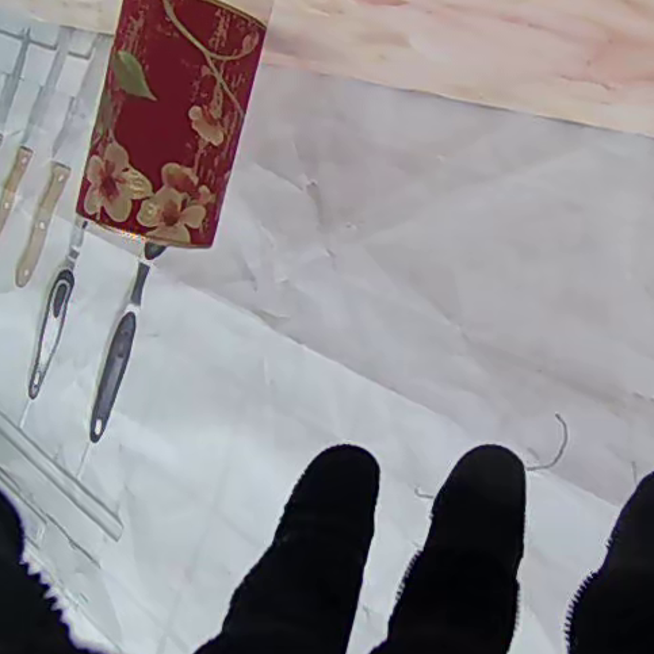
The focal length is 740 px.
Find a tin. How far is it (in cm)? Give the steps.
Position in the image: (172, 111)
Edges: (102, 99), (240, 134)
Apparent size = √((240 - 102)² + (134 - 99)²) = 142 px
True size ≈ 9.2 cm
Distance = focal length · true size / apparent size = 740 · 9.2 / 142 = 47.9 cm
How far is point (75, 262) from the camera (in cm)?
79.1
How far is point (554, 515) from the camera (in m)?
0.508
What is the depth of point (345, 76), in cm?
63.5
